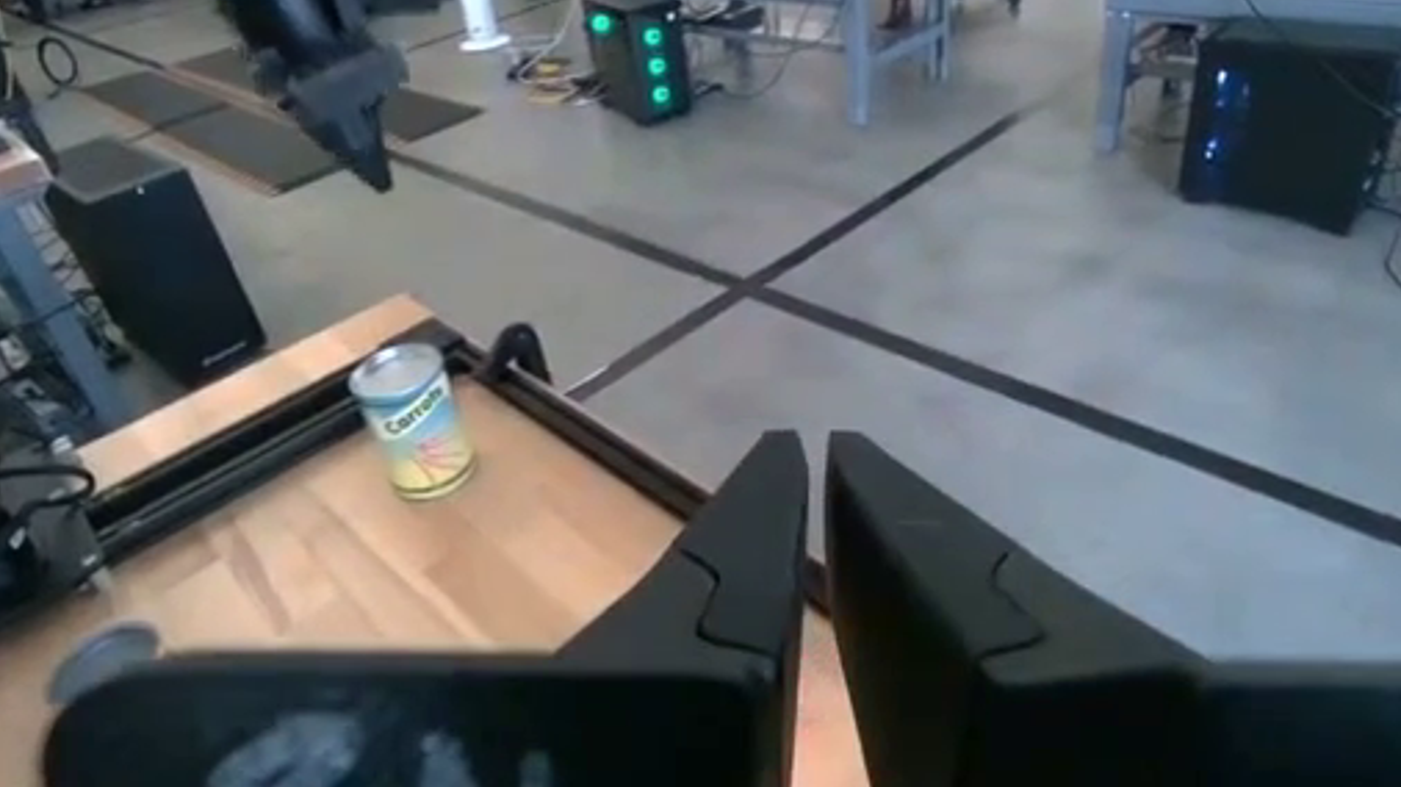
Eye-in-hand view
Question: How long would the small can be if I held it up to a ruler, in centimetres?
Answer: Somewhere around 11.7 centimeters.

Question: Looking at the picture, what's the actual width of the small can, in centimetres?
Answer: Something like 6.0 centimeters.

